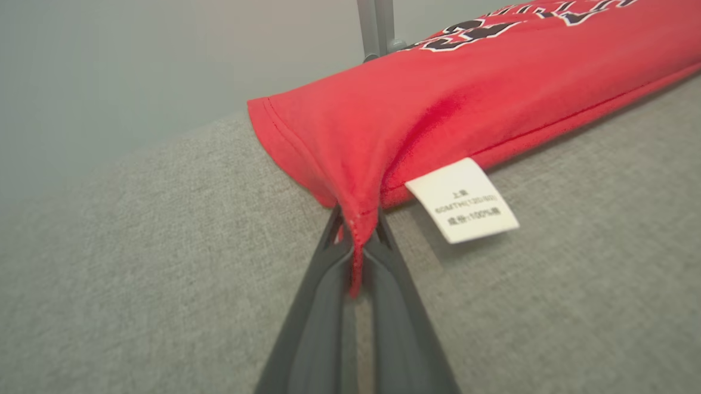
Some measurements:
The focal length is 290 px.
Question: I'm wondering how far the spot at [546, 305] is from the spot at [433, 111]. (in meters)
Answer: 0.077 meters

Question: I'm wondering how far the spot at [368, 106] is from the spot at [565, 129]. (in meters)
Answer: 0.082 meters

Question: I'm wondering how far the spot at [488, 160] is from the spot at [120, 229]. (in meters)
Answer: 0.156 meters

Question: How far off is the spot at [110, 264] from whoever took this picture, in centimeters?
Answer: 11.1 centimeters

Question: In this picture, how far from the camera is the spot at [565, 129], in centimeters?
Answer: 11.8 centimeters

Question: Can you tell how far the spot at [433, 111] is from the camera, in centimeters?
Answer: 11.7 centimeters

